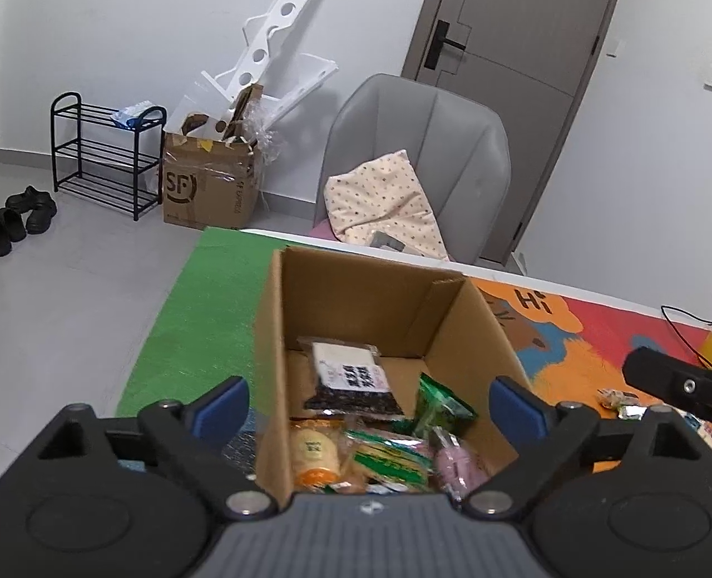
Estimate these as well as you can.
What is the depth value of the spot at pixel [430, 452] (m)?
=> Around 0.262 m
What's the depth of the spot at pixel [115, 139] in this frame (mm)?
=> Around 1794 mm
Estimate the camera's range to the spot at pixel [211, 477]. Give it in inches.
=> Around 2.6 in
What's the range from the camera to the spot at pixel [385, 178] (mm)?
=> Around 1005 mm
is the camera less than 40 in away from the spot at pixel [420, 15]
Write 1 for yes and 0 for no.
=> 0
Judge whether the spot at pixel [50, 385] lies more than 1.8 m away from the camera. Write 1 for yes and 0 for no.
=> 0
